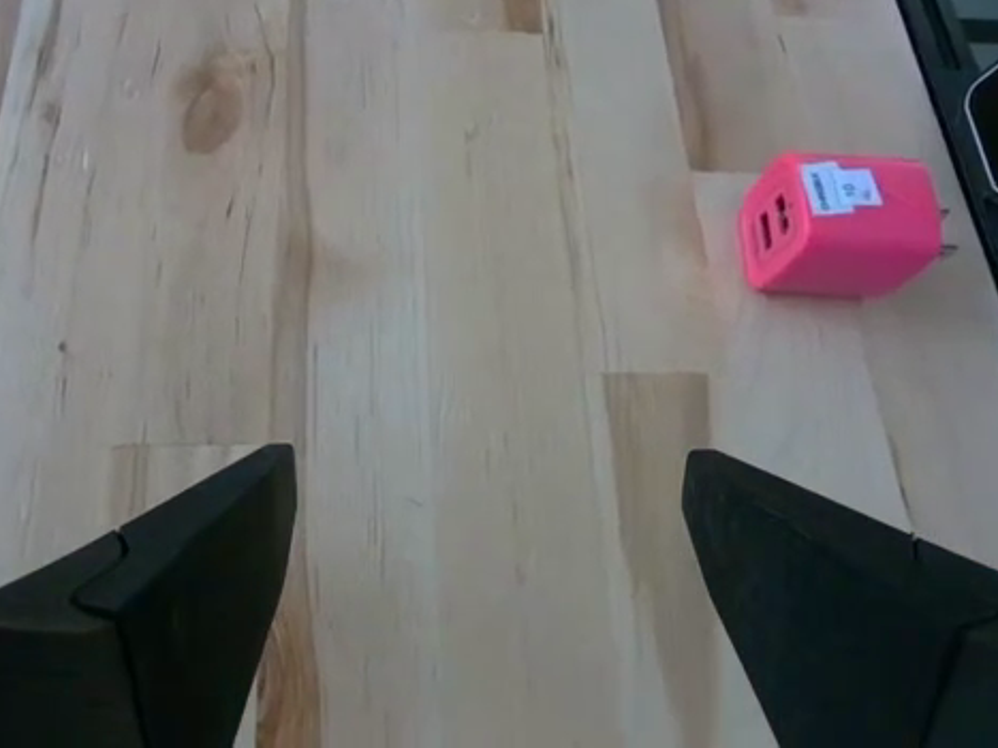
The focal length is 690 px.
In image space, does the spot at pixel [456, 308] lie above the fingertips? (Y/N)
Y.

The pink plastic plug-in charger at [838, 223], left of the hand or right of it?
Right.

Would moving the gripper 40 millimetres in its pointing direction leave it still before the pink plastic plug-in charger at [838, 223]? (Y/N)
Y.

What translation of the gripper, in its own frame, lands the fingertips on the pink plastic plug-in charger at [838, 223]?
Right 100 millimetres; up 29 millimetres; forward 91 millimetres.

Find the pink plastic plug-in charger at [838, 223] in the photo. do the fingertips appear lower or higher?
Lower.

